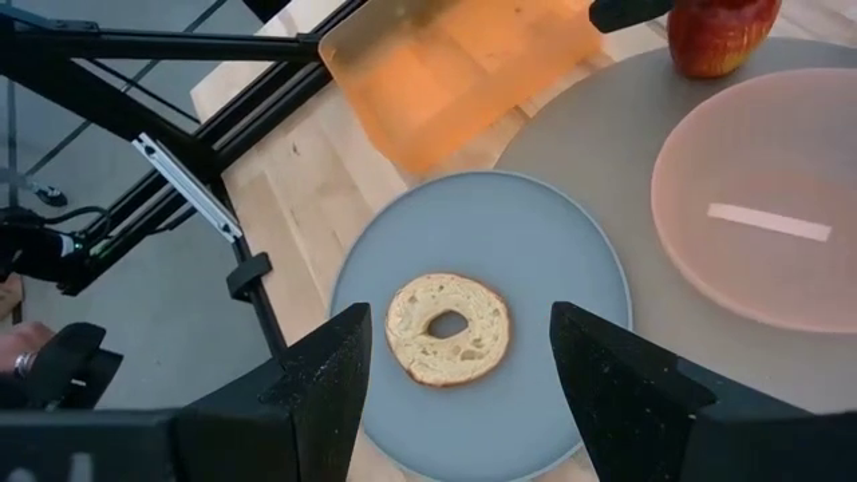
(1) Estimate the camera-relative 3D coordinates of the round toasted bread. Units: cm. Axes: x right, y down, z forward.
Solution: 1.9, 7.2, 37.5
